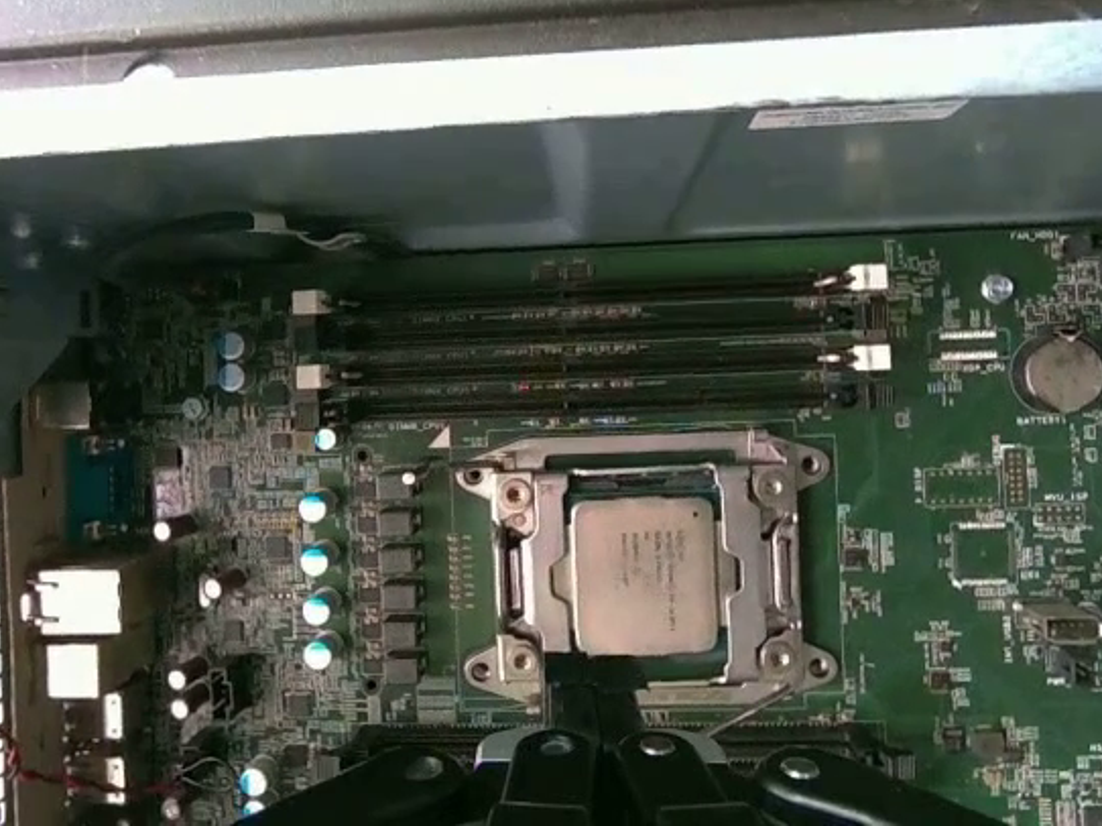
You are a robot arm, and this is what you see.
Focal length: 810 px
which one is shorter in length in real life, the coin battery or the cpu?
the coin battery

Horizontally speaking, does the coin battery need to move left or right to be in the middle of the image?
left

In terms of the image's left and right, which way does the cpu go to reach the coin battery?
right

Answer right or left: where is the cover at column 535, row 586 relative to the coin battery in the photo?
left

